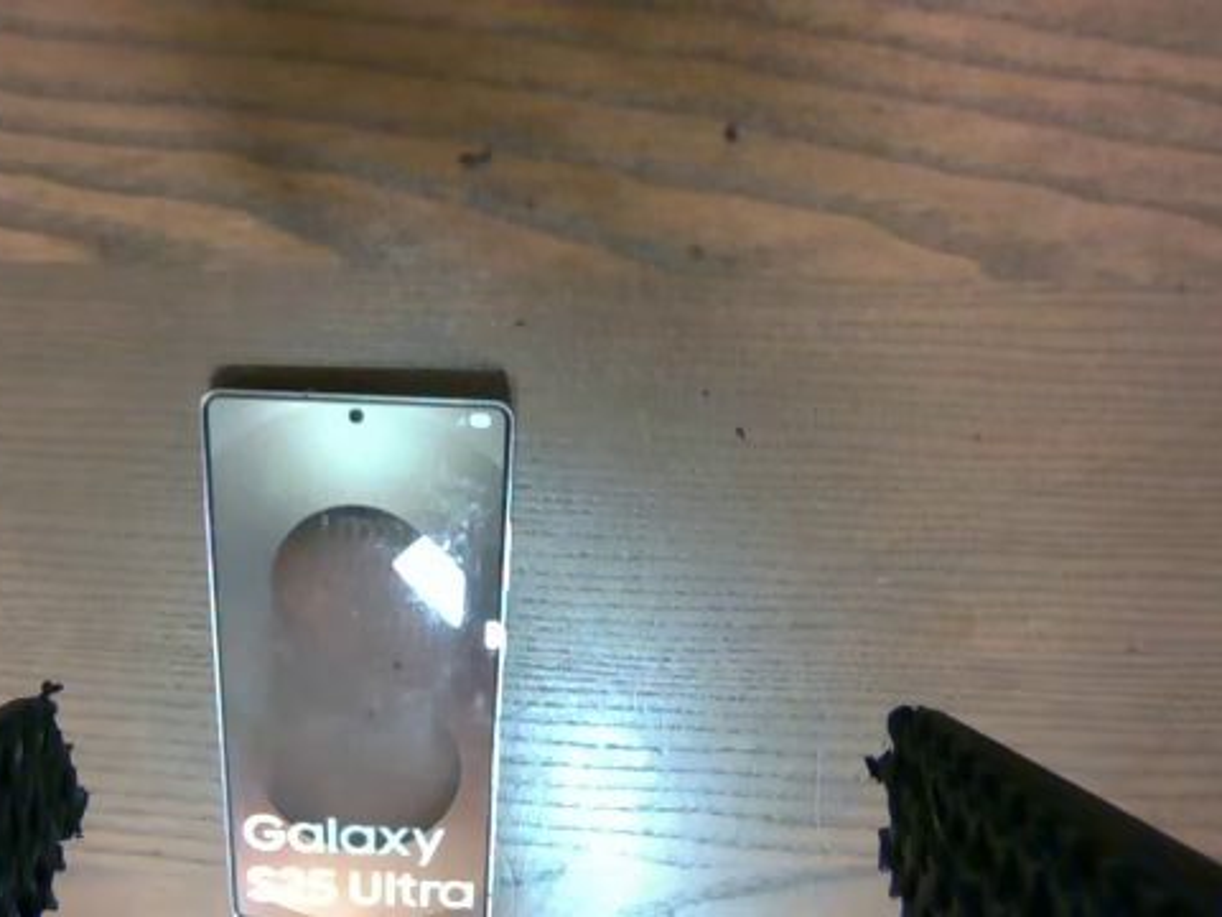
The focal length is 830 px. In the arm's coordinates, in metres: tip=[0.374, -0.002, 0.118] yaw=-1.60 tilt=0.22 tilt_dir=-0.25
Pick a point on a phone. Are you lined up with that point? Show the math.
Phone: pixel (357, 480)
Going straight down, the gripper lands at: (472, 483)
Error right in the image: about -0.029 m
Error up in the image: about 0.000 m
Image right, in the arm's axes = (cos(yaw), sin(yaw)) = (cos(-1.60), sin(-1.60)) = (-0.029, -1.000)
Image up, in the arm's axes = (-sin(yaw), cos(yaw)) = (1.000, -0.029)
Move = error right * image right + error up * image up = -0.029 * (-0.029, -1.000) + 0.000 * (1.000, -0.029) = (0.001, 0.029) m
Target = tip + move = (0.374, -0.002) + (0.001, 0.029) = (0.375, 0.027) m
Length of the move = sqrt(0.001^2 + 0.029^2) = 0.029 m
Lined up (within 0.02 m)? 0.029 >= 0.02, so no
